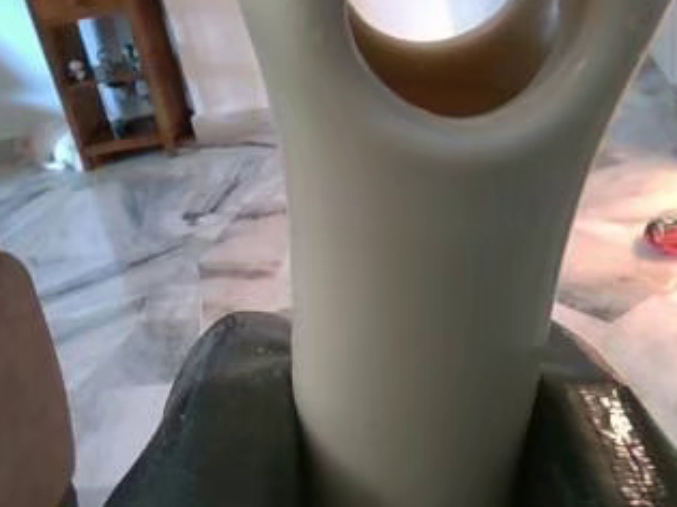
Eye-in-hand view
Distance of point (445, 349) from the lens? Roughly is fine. Roughly 0.06 m
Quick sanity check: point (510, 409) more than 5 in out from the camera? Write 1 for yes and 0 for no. 0
